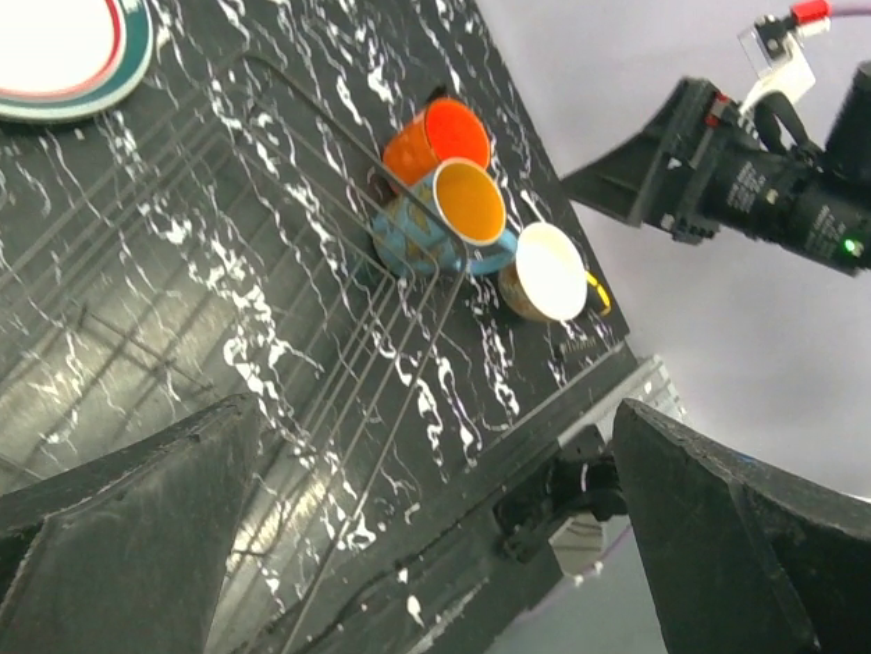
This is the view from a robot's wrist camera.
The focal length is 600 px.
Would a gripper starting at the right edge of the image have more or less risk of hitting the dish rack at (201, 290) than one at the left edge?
less
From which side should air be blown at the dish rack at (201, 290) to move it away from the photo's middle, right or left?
right
